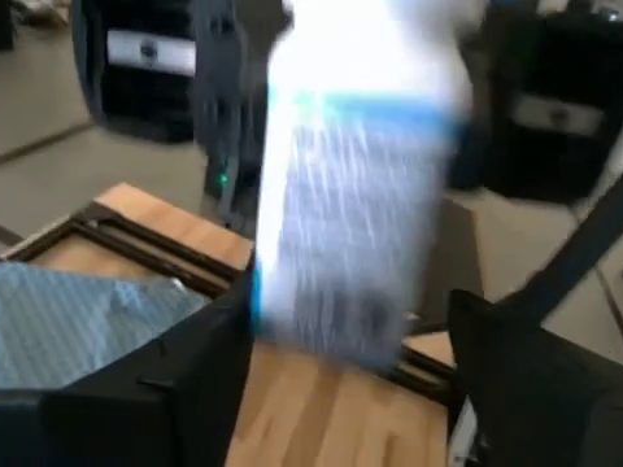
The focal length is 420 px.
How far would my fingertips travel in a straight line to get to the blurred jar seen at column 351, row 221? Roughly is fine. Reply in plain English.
Measured at the fingertips, my distance to the blurred jar seen at column 351, row 221 is 3 centimeters.
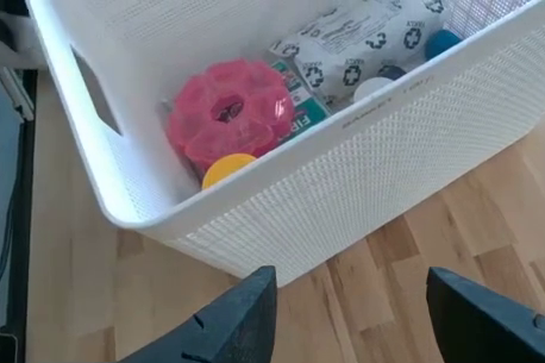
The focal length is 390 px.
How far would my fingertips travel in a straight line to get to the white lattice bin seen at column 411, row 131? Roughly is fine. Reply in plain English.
Measured at the fingertips, my distance to the white lattice bin seen at column 411, row 131 is 15 centimeters.
